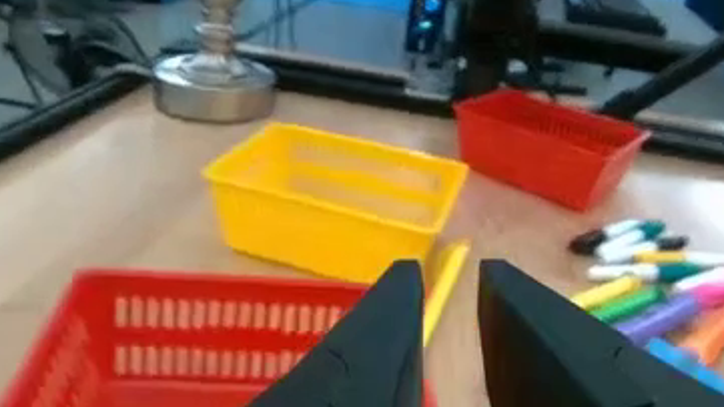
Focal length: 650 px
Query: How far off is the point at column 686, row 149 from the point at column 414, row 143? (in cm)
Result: roughly 32.5cm
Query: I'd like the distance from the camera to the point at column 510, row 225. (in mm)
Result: roughly 530mm
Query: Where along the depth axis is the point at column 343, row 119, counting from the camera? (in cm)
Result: roughly 71.7cm
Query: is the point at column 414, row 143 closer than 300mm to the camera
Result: no
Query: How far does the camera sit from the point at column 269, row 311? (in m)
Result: roughly 0.311m
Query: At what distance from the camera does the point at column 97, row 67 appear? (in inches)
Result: roughly 28.0in
